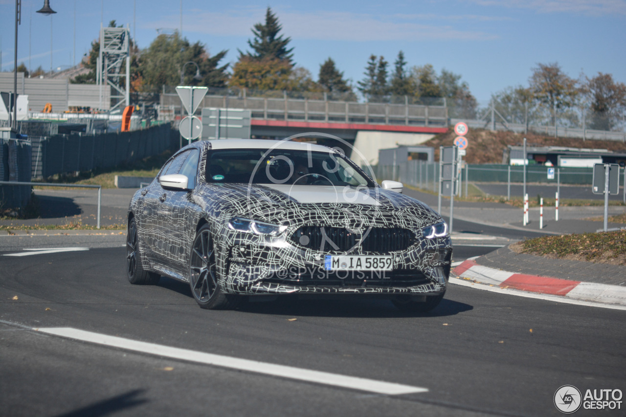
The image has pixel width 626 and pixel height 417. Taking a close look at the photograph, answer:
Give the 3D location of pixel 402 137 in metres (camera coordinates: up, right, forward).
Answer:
(6.65, 8.42, 67.12)

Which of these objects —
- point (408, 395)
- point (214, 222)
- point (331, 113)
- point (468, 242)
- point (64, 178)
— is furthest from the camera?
point (331, 113)

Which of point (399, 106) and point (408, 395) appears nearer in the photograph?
point (408, 395)

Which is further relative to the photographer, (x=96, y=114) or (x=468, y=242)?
(x=96, y=114)

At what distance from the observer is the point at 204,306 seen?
6434mm

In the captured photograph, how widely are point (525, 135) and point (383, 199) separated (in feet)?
214

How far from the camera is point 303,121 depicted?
6719cm

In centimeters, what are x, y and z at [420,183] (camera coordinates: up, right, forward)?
(172, 741, 4944)

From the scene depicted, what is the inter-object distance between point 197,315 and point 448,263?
2.30m

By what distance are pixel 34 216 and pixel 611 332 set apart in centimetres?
1553

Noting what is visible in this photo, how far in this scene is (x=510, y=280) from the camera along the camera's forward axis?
963 centimetres

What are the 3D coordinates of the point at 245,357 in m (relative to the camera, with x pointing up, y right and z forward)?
(-0.96, -0.43, 4.62)

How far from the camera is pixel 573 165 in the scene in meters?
58.8

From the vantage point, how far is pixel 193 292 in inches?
262

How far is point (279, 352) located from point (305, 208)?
154 cm

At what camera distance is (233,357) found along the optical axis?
4621mm

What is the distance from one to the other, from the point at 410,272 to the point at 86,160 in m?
34.4

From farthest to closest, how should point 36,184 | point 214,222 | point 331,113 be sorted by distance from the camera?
point 331,113 > point 36,184 > point 214,222

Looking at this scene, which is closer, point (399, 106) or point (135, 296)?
point (135, 296)

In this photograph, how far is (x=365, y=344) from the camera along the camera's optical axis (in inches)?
206

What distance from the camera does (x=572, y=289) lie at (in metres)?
8.59

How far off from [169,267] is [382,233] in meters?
2.47

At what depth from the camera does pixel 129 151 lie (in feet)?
148
